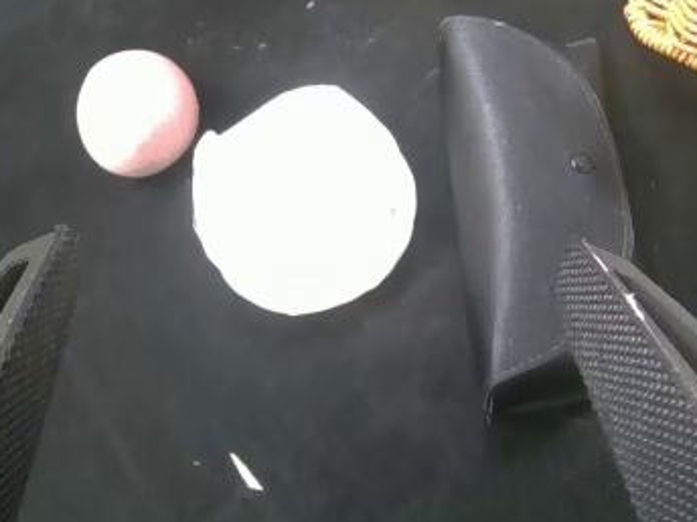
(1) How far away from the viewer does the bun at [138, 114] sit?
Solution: 337 mm.
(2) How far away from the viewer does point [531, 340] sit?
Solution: 245 mm.
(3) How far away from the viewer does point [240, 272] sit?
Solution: 305 mm.
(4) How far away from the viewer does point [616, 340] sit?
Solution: 112 mm.
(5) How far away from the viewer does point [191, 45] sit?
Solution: 403 mm.
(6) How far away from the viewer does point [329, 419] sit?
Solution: 285 mm.
